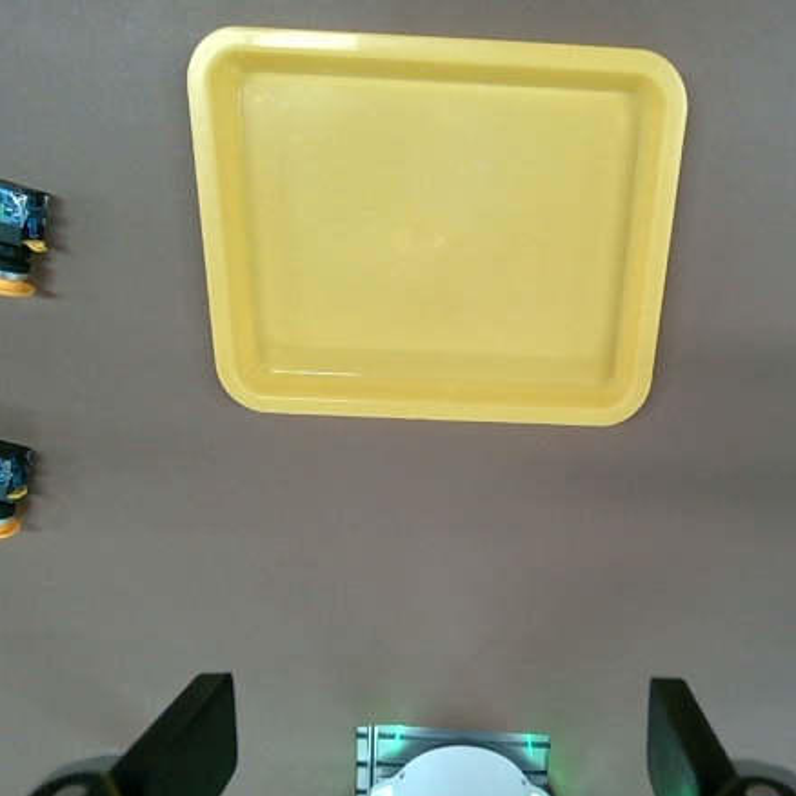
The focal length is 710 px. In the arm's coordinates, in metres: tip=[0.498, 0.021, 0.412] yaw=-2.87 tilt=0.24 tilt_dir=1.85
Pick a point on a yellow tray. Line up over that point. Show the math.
Yellow tray: at (438, 217)
Spot straight below the gripper: (476, 331)
Offset right in the picture ≈ -0.026 m
Offset up in the picture ≈ 0.087 m
Picture right, in the arm's axes = (cos(yaw), sin(yaw)) = (cos(-2.87), sin(-2.87)) = (-0.963, -0.268)
Picture up, in the arm's axes = (-sin(yaw), cos(yaw)) = (0.268, -0.963)
Move = offset right · picture right + offset up · picture up = -0.026 · (-0.963, -0.268) + 0.087 · (0.268, -0.963) = (0.048, -0.077) m
Goal = tip + move = (0.498, 0.021) + (0.048, -0.077) = (0.546, -0.056) m
Distance to move = √(0.048² + (-0.077)²) = 0.091 m
Lined up before the move (within 0.02 m)? 0.091 ≥ 0.02, so no
